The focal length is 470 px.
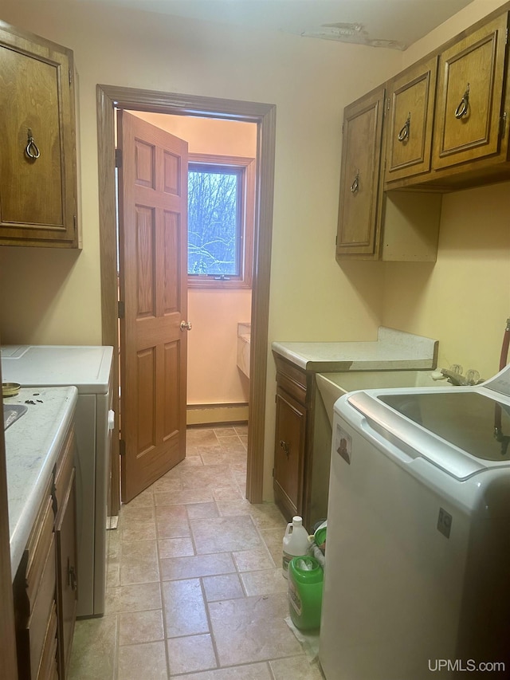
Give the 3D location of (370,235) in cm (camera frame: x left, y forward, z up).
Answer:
(-56, 229, 51)

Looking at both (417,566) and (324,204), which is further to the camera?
(324,204)

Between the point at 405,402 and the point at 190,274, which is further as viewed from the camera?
the point at 190,274

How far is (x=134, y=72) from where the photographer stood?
2262mm

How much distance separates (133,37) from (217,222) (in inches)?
70.8

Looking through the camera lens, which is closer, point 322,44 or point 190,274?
point 322,44

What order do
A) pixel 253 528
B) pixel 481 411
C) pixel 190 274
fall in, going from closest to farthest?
1. pixel 481 411
2. pixel 253 528
3. pixel 190 274

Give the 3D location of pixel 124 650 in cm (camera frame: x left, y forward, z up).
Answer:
(47, 169, -111)

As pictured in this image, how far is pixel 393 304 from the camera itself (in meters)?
2.66

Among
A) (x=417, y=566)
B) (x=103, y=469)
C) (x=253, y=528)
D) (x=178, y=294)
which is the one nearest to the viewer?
(x=417, y=566)

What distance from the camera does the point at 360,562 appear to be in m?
1.27

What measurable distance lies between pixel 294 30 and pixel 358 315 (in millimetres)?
1513

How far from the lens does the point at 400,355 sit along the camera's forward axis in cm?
244

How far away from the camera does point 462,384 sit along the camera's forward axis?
1962 mm

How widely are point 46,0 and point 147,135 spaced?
714 mm

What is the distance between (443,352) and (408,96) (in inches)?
44.8

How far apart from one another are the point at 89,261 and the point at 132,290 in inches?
11.3

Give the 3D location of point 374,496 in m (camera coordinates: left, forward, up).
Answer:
(-0.30, 1.19, -0.39)

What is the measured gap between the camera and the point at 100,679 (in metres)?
1.57

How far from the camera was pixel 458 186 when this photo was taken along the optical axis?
2049 mm

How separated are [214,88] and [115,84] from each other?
0.48 meters

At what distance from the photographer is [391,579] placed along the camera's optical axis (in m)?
1.10

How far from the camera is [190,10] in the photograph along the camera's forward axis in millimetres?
2207
